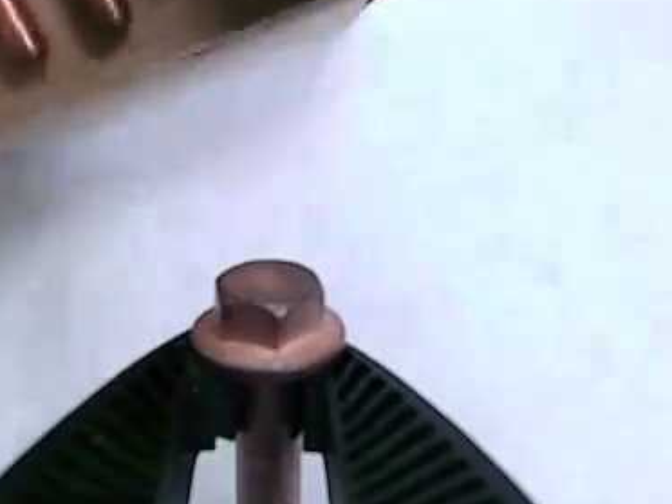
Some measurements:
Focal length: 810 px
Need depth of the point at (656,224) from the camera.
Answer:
7.8 in.
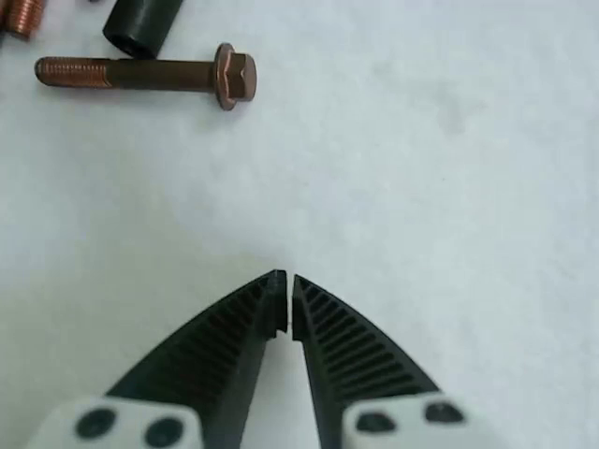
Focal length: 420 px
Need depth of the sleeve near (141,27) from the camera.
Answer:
5.3 in.
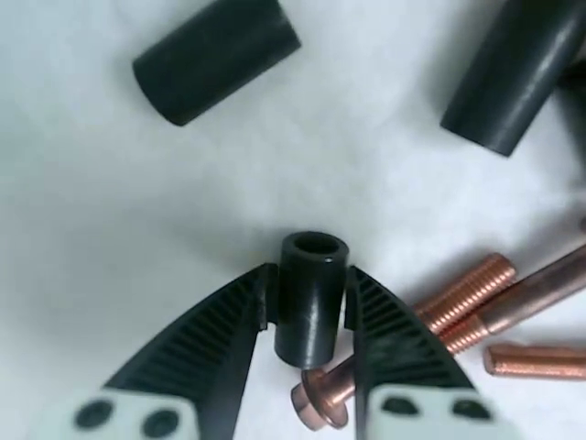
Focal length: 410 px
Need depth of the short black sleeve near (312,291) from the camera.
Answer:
4.1 in.
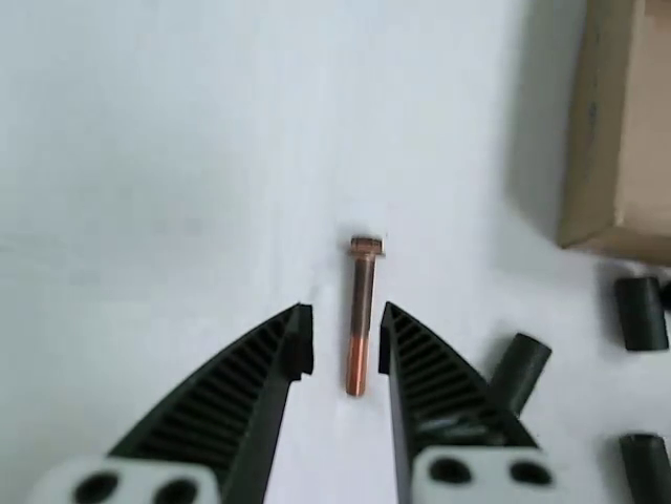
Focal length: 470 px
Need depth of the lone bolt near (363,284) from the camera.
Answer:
9.0 in.
